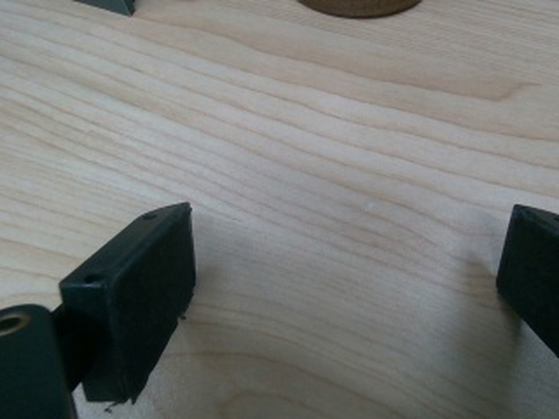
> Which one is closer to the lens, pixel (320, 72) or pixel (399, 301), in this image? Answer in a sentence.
In this photo, of pixel (320, 72) and pixel (399, 301), the one closer to the camera is pixel (399, 301).
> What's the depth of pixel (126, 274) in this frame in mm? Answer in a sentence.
Along the camera's viewing axis, pixel (126, 274) is 65 millimeters out.
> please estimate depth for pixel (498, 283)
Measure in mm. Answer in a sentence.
The photo places pixel (498, 283) at a depth of 97 millimeters.
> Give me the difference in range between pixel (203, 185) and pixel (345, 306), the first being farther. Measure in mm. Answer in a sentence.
With pixel (345, 306) set to zero depth, pixel (203, 185) sits at 21 millimeters.
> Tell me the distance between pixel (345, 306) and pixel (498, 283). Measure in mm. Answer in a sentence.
The real-world distance between pixel (345, 306) and pixel (498, 283) is approximately 42 millimeters.
